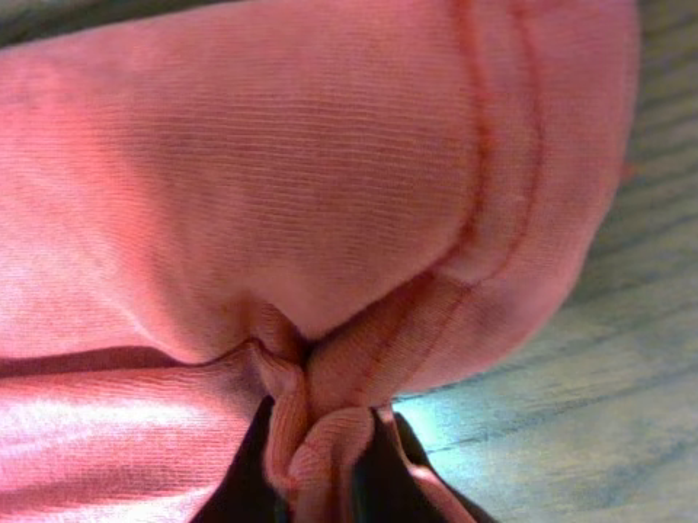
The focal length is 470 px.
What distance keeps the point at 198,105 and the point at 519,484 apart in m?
0.100

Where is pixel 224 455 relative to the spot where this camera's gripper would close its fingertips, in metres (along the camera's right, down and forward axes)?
(-0.020, 0.008, 0.007)

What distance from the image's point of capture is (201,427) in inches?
3.89

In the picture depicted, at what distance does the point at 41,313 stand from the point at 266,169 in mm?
56

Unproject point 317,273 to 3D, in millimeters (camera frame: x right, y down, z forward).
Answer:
(-6, 2, 84)

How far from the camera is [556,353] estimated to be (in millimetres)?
95

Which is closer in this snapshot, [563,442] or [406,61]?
[406,61]

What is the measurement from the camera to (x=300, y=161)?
75mm

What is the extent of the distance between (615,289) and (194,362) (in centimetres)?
8.3

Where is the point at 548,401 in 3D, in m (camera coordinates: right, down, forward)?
(0.040, 0.028, 0.098)

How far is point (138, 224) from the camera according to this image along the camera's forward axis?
0.260ft

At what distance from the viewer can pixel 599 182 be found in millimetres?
81

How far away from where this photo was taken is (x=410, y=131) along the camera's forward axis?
0.074 meters

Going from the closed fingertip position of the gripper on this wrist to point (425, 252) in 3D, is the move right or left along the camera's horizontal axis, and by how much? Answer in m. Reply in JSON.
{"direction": "right", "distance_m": 0.020}

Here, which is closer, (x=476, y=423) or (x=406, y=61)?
(x=406, y=61)

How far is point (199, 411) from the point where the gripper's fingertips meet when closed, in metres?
0.025

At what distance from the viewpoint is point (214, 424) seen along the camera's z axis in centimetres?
9.8

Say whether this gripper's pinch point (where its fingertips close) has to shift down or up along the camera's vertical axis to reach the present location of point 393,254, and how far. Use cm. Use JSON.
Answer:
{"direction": "up", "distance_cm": 3.6}

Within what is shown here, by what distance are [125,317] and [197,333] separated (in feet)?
0.048

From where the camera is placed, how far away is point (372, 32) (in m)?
0.071

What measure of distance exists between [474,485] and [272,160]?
0.268 ft

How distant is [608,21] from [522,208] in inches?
1.20

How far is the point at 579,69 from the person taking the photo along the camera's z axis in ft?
0.248

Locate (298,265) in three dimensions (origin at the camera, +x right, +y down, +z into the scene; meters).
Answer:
(-0.009, 0.001, 0.083)

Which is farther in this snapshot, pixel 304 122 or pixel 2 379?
pixel 2 379
